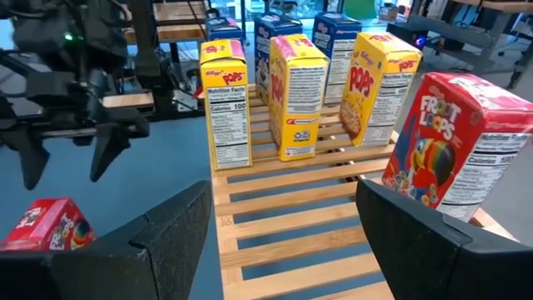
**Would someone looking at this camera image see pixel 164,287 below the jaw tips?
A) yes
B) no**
A

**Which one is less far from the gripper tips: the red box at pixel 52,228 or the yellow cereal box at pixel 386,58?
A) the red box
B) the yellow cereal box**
B

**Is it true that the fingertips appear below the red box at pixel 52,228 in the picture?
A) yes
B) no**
B

